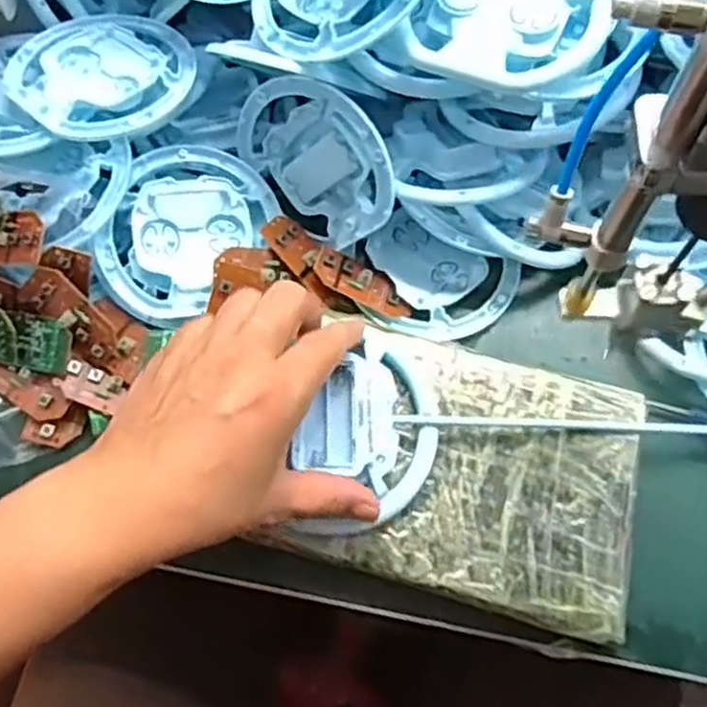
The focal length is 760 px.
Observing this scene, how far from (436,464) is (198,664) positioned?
18.79 inches

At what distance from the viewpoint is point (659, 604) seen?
409 millimetres

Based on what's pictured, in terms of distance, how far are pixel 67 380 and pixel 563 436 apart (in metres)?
0.261

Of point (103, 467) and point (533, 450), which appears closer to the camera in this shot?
point (103, 467)

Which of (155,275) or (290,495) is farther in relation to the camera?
(155,275)

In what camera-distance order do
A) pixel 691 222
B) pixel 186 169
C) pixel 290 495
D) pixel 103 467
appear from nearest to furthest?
pixel 691 222
pixel 103 467
pixel 290 495
pixel 186 169

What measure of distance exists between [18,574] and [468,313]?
10.41 inches

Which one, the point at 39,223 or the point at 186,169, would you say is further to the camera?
the point at 186,169

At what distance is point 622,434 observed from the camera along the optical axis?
40.4 cm

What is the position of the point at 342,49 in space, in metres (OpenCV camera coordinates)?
(-0.005, -0.151, 0.362)

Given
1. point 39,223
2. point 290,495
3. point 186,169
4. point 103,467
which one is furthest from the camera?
point 186,169

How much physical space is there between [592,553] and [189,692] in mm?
513

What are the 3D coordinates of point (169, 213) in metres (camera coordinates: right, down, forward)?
(-0.106, -0.081, 0.426)

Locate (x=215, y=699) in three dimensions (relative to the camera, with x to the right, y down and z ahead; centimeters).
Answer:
(-13.2, 32.3, 76.5)

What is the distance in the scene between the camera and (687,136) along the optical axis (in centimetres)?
21.2

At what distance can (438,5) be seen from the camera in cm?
36.5

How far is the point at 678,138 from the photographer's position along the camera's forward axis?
0.214 meters

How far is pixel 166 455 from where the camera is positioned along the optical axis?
1.003ft

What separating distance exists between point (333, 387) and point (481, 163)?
14.6 cm

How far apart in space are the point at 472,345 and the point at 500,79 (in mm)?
151

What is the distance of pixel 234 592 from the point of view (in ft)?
2.572

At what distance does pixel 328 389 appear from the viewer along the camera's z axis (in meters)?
0.383

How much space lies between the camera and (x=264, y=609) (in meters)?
0.787
